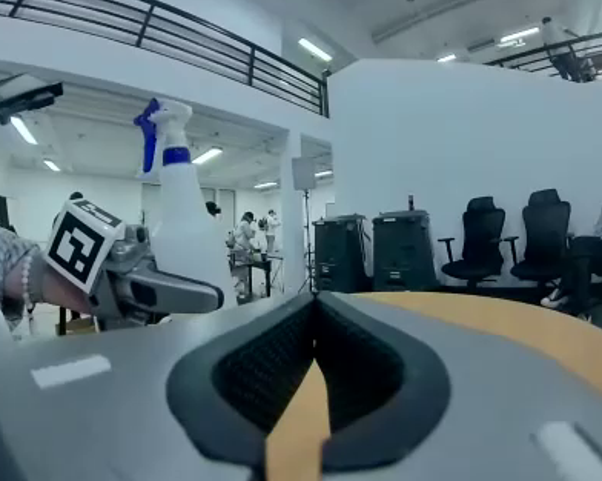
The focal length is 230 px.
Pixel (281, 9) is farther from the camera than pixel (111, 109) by 0.45 m.
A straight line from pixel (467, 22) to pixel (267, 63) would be 4.82 m long.
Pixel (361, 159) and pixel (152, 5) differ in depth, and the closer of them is pixel (152, 5).
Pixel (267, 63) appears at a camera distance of 2.54 m.
